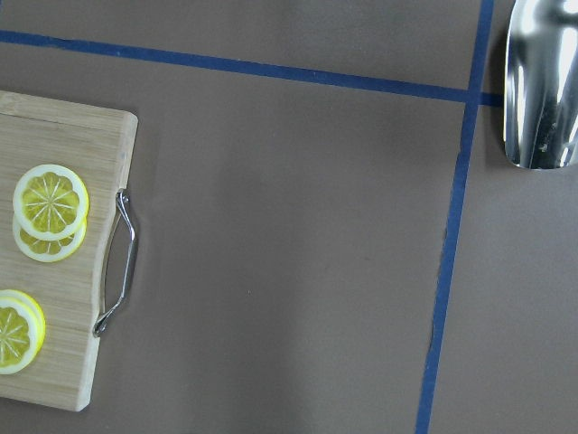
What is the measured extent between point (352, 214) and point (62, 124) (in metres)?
0.245

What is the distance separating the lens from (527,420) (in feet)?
1.099

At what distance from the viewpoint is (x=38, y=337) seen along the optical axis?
0.333 m

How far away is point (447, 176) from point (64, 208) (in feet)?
1.002

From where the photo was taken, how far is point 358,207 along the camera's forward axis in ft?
1.117

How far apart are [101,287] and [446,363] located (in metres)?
0.287

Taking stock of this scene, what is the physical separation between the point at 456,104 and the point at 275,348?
24.7 centimetres

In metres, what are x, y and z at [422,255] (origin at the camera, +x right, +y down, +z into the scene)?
(0.107, 0.032, 0.338)

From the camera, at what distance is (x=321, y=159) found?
0.342 m

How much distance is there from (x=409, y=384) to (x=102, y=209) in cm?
28.5

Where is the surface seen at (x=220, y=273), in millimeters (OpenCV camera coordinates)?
(-58, 48, 346)

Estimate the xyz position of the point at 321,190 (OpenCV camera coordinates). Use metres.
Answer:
(0.025, -0.021, 0.342)

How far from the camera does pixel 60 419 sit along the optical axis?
35.1cm

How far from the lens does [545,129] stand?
0.319 m

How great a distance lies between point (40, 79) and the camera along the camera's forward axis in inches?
13.82

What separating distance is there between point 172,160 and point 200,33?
108 millimetres

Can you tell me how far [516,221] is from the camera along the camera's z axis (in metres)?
0.335

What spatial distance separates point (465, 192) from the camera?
336mm
